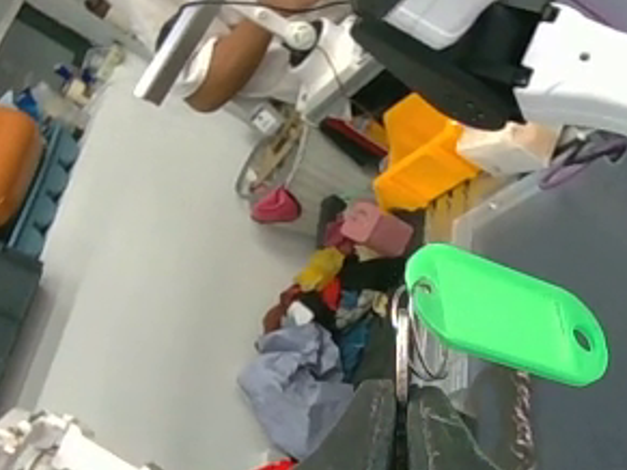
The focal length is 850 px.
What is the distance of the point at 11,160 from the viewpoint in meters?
2.37

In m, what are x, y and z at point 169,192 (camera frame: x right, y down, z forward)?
(-0.439, -0.126, 2.717)

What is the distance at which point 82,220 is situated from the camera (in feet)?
8.21

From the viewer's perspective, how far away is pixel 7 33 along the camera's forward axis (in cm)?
297.4

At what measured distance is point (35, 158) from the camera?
2.48 meters

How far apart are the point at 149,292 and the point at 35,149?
499 mm

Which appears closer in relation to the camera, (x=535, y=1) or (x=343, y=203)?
(x=535, y=1)

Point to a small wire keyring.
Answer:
(410, 341)

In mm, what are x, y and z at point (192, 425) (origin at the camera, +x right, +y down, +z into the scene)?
(-333, 537, 2408)

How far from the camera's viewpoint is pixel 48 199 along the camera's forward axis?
250.3cm

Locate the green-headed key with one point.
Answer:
(505,315)

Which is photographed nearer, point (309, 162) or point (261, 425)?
point (261, 425)

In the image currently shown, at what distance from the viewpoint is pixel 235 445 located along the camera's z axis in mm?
2462

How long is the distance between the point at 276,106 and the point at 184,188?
1.466ft

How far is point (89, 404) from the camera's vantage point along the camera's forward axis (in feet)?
7.42

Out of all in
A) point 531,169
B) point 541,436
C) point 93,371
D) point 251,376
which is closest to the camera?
point 541,436

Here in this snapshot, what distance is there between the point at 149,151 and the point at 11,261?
2.191 feet

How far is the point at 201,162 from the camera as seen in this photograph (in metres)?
2.85

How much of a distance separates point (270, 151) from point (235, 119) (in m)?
0.21
